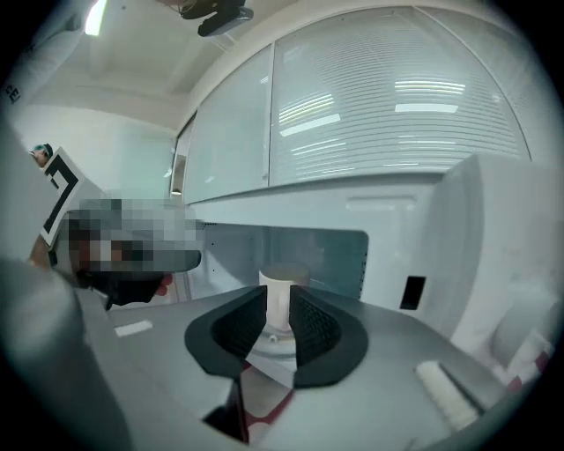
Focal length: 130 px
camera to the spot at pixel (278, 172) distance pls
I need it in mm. 538
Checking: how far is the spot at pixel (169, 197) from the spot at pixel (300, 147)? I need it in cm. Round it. 263
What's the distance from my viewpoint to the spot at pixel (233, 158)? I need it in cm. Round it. 74
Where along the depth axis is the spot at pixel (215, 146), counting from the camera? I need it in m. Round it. 0.90
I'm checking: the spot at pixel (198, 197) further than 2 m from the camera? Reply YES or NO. NO
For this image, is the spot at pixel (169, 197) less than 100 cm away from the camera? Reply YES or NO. NO
